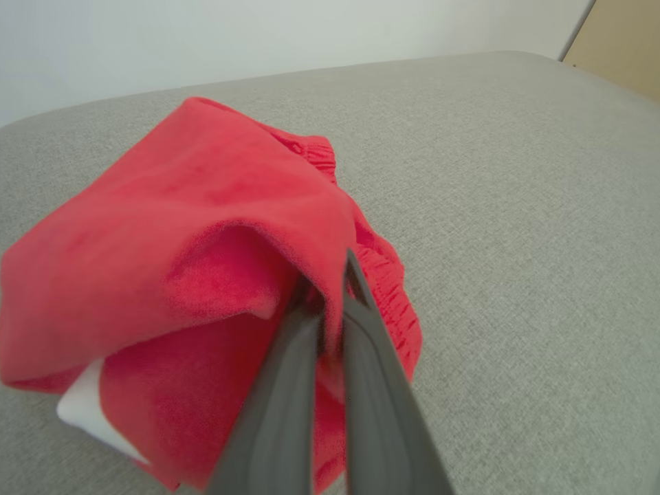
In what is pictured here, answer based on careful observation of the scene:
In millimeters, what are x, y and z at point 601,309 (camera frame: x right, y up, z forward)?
(165, -37, 209)

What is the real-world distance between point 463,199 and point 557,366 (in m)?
0.129

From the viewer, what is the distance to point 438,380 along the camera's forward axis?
0.519 ft

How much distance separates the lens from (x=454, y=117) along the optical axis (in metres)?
0.354

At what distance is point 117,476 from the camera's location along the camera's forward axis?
0.423ft

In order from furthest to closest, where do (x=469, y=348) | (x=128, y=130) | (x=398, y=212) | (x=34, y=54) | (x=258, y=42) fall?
(x=258, y=42) → (x=34, y=54) → (x=128, y=130) → (x=398, y=212) → (x=469, y=348)

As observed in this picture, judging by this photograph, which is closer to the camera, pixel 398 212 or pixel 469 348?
pixel 469 348

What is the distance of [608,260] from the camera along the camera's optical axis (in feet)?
0.790

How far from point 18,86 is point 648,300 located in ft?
2.263

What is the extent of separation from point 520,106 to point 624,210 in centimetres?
17.4

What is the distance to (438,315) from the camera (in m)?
0.182

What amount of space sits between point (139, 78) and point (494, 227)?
0.527m

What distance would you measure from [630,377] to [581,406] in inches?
1.67

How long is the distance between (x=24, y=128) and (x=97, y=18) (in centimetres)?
24.7

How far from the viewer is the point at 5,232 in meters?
0.194

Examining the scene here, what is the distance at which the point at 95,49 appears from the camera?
45.1 centimetres

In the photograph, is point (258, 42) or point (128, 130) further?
point (258, 42)

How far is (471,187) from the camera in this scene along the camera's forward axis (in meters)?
0.272

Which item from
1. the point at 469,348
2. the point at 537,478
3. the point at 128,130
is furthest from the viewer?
the point at 128,130

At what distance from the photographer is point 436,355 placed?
0.546 feet

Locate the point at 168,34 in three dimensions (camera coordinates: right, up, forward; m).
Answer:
(-0.228, 0.301, 0.488)

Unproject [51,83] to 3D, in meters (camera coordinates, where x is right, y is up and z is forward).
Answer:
(-0.372, 0.220, 0.445)

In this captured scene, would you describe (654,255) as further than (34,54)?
No
